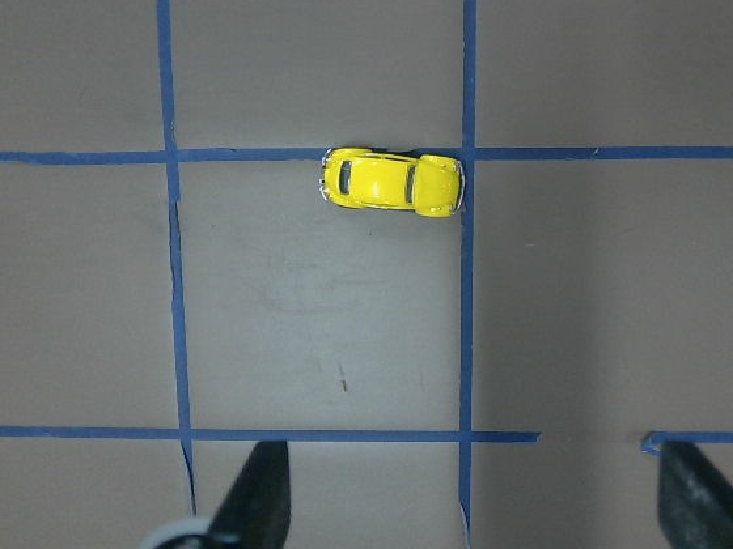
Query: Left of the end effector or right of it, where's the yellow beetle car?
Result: Left.
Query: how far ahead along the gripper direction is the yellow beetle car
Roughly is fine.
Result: 12in.
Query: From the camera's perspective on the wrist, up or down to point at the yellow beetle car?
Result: Up.
